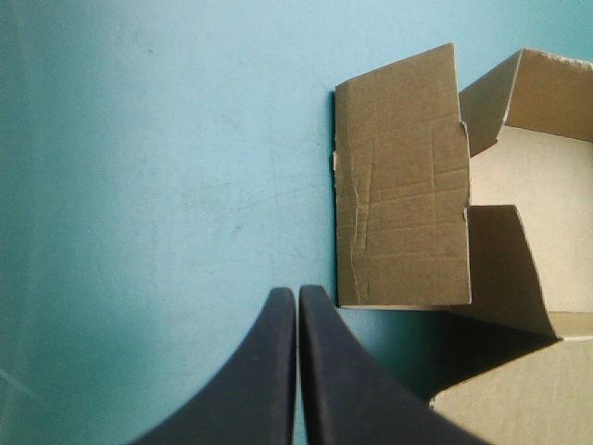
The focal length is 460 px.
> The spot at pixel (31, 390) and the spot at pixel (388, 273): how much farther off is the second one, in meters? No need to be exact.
~0.05 meters
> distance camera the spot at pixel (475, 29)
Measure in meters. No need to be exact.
~0.48 meters
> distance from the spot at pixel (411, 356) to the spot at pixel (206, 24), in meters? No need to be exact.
~0.30 meters
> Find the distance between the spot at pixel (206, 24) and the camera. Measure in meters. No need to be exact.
~0.36 meters
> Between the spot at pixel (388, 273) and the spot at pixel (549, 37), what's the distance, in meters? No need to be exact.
~0.39 meters
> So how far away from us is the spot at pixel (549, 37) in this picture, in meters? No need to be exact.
~0.52 meters
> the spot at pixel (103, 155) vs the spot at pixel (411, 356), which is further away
the spot at pixel (411, 356)
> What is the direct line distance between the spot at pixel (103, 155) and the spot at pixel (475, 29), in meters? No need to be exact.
~0.39 meters
